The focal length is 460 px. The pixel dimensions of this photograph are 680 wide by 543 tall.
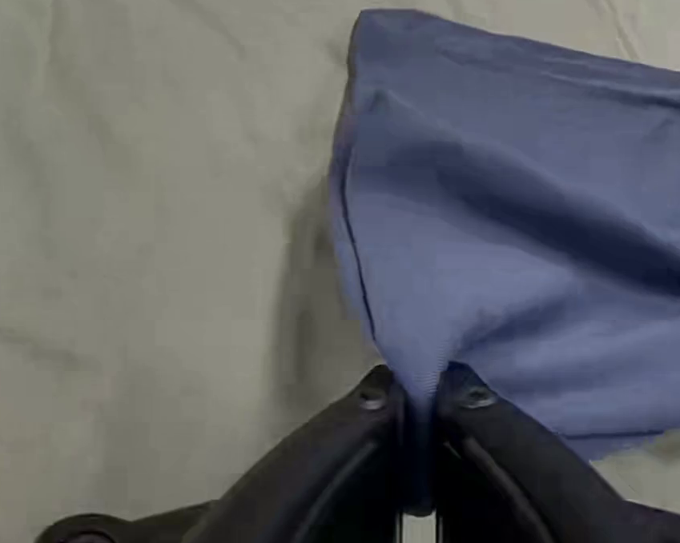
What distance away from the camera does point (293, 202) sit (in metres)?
0.234

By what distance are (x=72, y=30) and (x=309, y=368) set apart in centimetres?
30.8

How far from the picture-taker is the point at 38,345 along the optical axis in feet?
0.641

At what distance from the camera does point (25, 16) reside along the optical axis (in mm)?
295

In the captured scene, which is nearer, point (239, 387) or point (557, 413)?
point (557, 413)

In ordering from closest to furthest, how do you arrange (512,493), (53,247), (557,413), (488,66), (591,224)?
(512,493), (557,413), (591,224), (53,247), (488,66)

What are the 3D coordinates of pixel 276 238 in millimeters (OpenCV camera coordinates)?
(-31, -16, 226)

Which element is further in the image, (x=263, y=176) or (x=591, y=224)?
(x=263, y=176)

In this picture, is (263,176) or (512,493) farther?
(263,176)

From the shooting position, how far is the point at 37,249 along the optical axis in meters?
0.215

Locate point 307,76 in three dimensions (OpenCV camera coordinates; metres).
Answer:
(-0.023, -0.123, 0.272)

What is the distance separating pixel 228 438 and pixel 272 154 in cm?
14.8

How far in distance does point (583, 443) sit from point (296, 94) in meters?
0.241

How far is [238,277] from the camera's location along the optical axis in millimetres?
216

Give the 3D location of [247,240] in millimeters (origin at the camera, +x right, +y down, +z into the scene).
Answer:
(-46, -14, 224)

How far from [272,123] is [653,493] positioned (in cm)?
28.3

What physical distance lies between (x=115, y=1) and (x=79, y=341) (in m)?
0.274

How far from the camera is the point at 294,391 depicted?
0.643 ft

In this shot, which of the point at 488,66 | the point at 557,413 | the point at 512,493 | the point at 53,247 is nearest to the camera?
the point at 512,493

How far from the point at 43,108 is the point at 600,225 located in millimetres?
335

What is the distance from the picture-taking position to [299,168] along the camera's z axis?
243 mm

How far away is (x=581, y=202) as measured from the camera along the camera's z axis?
17.9cm

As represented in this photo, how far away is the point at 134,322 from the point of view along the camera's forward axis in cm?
20.4
